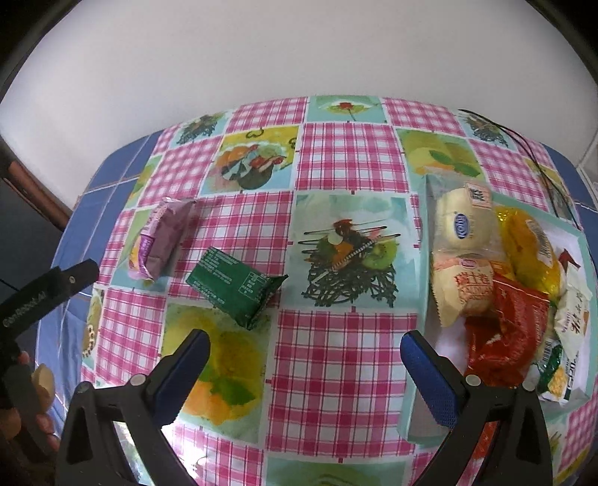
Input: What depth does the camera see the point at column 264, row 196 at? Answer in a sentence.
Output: The range from the camera to the point at column 264, row 196 is 0.240m.
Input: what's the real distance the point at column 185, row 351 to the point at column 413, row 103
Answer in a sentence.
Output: The vector from the point at column 185, row 351 to the point at column 413, row 103 has a length of 0.427m.
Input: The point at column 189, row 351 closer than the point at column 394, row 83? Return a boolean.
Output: True
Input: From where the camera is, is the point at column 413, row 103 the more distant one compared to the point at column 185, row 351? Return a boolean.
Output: True
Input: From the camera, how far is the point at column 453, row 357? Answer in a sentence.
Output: The range from the camera to the point at column 453, row 357 is 0.149m.
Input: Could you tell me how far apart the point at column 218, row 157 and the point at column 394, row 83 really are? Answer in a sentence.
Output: distance from the point at column 218, row 157 to the point at column 394, row 83 is roughly 0.306m
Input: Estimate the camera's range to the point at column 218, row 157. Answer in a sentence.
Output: The distance between the lens and the point at column 218, row 157 is 0.279m.
